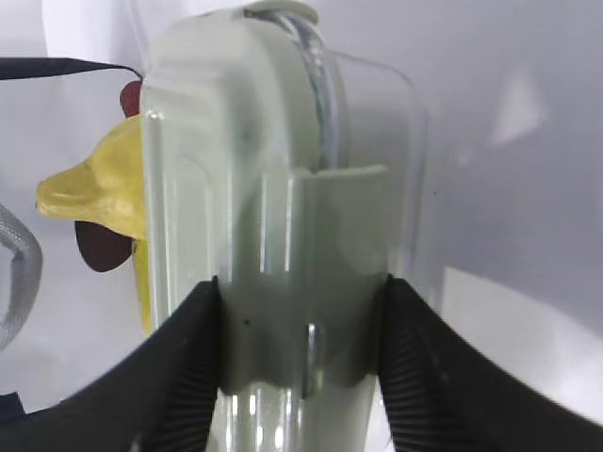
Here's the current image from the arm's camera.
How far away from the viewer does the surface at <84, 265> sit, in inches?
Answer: about 13 in
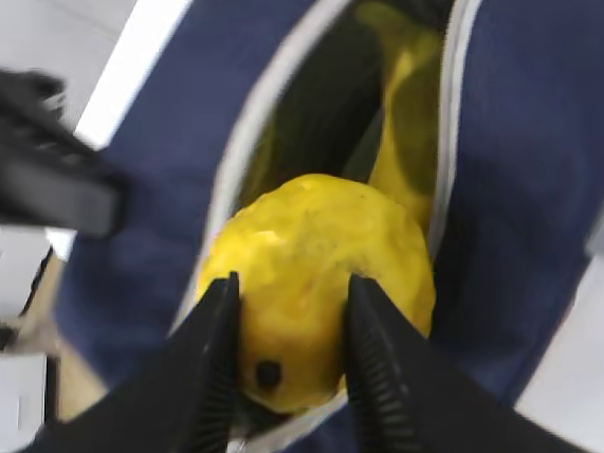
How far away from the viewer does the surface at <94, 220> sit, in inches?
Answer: about 7 in
